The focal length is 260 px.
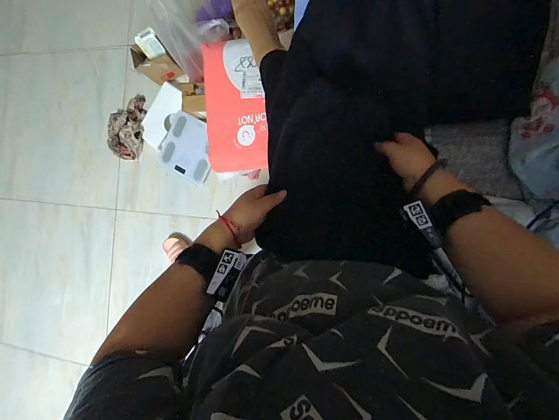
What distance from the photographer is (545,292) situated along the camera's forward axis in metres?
0.26

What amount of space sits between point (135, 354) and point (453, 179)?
457mm

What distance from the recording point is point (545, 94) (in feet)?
1.53

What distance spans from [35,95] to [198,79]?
1.03 m

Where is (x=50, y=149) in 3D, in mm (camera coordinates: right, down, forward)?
(-1181, -312, 1341)

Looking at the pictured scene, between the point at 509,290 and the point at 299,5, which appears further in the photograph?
the point at 299,5

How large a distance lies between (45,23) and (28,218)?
1.06 m

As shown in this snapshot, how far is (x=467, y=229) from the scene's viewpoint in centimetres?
33.1

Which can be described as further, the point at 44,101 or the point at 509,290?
the point at 44,101

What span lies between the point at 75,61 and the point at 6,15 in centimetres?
60.2

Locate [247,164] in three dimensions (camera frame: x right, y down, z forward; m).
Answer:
(-0.103, -0.146, 0.834)

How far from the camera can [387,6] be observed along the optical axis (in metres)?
0.48

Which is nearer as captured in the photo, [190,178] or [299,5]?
[299,5]

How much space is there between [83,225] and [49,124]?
0.55 m

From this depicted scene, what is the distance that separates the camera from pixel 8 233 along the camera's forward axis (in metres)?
1.36

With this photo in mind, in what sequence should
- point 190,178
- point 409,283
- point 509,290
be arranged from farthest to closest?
point 190,178 → point 409,283 → point 509,290

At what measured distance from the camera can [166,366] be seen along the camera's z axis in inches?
11.32

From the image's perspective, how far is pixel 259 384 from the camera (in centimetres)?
24.5

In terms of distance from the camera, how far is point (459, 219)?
1.110 ft

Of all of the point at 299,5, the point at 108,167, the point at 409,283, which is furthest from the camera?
the point at 108,167

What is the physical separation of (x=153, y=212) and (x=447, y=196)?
3.813 ft

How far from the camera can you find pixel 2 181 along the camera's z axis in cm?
138.2

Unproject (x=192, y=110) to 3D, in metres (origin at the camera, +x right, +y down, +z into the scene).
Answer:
(-0.351, -0.401, 1.050)
